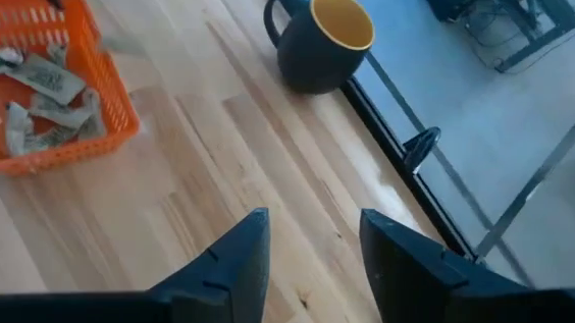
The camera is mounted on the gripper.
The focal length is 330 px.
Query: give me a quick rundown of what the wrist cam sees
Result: The camera looks down at a light wood-look tabletop, with two dark gripper fingers at the bottom of the frame. An orange basket holding small wrapped packets is at the upper left, and a dark mug with a yellowish interior sits near the table's edge at the top. Past the edge there's a pale grey floor with some dark frame parts and a cable.
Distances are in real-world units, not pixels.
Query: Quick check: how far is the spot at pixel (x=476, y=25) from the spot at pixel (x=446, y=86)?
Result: A string stretched from the spot at pixel (x=476, y=25) to the spot at pixel (x=446, y=86) would measure 0.89 m.
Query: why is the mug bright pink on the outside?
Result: It isn't, the outside is dark.
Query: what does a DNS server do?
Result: It translates domain names into IP addresses so computers can find each other on a network.
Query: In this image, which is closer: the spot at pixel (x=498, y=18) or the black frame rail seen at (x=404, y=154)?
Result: Between the spot at pixel (x=498, y=18) and the black frame rail seen at (x=404, y=154), the one that comes first in depth is the black frame rail seen at (x=404, y=154).
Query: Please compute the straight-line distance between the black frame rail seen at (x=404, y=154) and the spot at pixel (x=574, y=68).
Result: The actual distance between the black frame rail seen at (x=404, y=154) and the spot at pixel (x=574, y=68) is close to 4.22 m.
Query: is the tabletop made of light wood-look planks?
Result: Yes, it has a light wood plank pattern.
